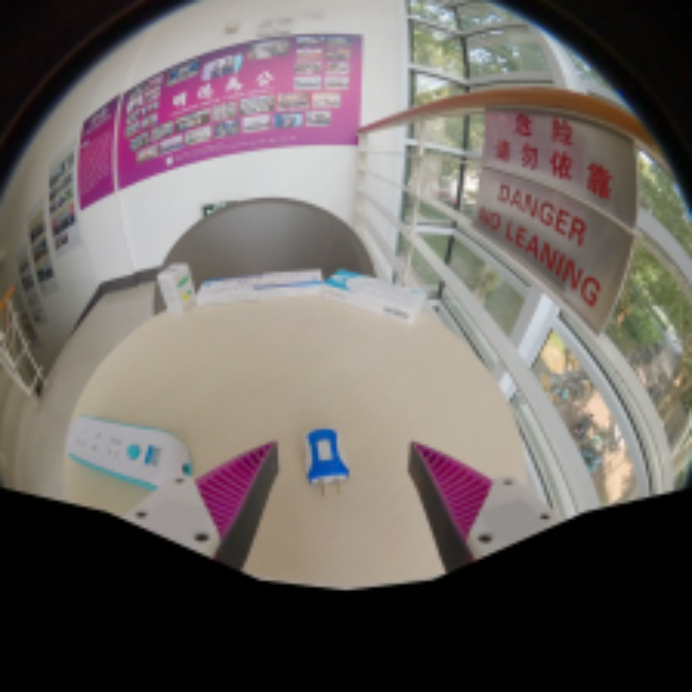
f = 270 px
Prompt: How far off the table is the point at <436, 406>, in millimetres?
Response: 0

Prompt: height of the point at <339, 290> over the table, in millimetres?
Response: 19

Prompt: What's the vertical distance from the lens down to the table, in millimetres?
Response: 230

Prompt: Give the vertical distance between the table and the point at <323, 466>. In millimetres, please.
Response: 28

